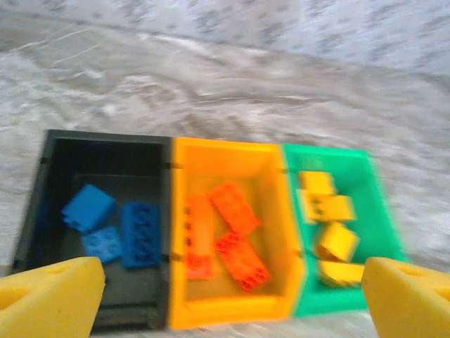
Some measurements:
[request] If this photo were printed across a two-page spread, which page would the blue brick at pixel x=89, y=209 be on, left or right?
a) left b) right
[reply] a)
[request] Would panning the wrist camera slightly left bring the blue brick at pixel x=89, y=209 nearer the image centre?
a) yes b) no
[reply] a)
